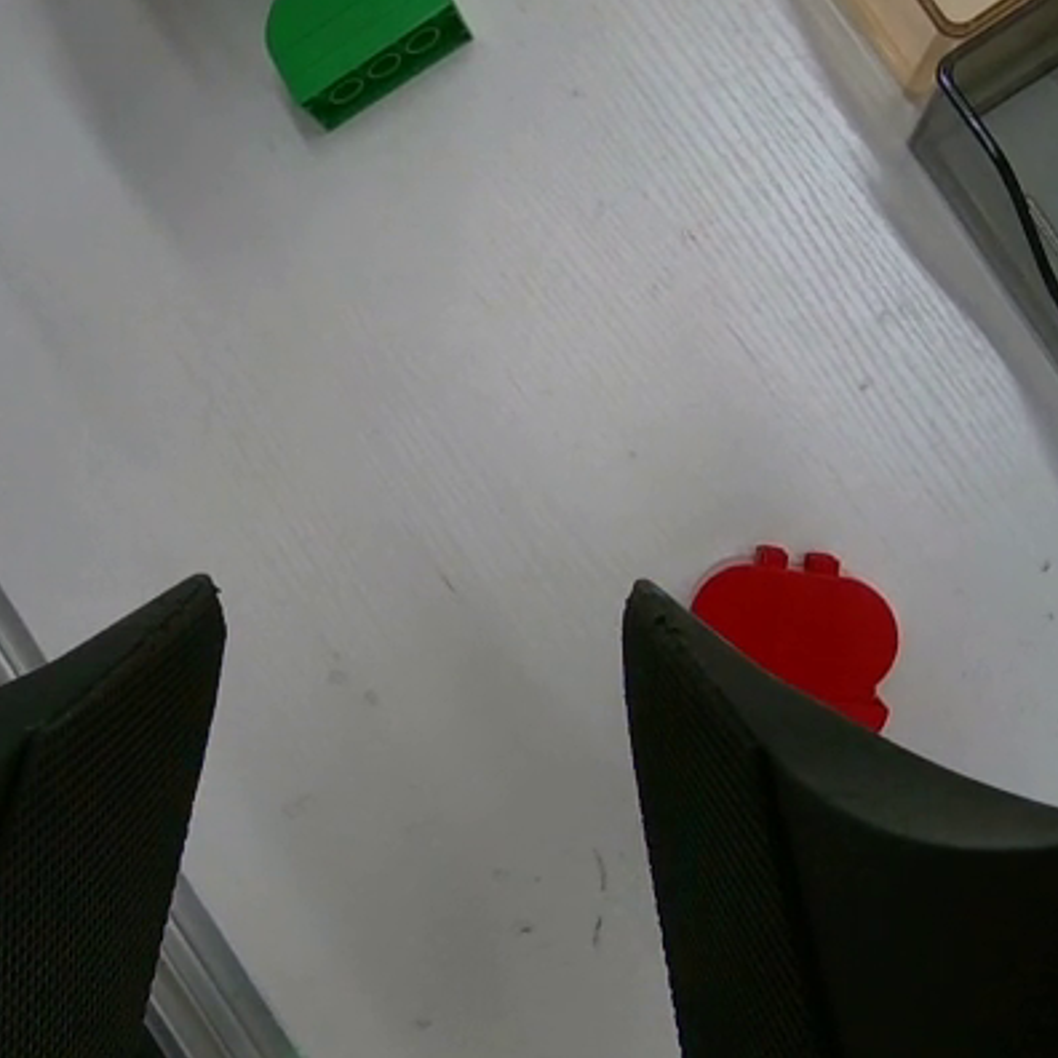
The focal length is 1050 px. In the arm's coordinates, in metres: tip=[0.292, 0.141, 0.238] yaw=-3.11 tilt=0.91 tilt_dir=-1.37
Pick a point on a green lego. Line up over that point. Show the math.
Green lego: at (351, 30)
Going straight down, the gripper lands at: (585, 537)
Offset right in the picture ≈ -0.078 m
Offset up in the picture ≈ 0.173 m
Picture right, in the arm's axes = (cos(yaw), sin(yaw)) = (cos(-3.11), sin(-3.11)) = (-1.000, -0.032)
Picture up, in the arm's axes = (-sin(yaw), cos(yaw)) = (0.032, -1.000)
Move = offset right · picture right + offset up · picture up = -0.078 · (-1.000, -0.032) + 0.173 · (0.032, -1.000) = (0.084, -0.171) m
New position = tip + move = (0.292, 0.141) + (0.084, -0.171) = (0.376, -0.030) m
Length of the move = √(0.084² + (-0.171)²) = 0.191 m
Lined up to begin with (within 0.02 m)? 0.191 ≥ 0.02, so no
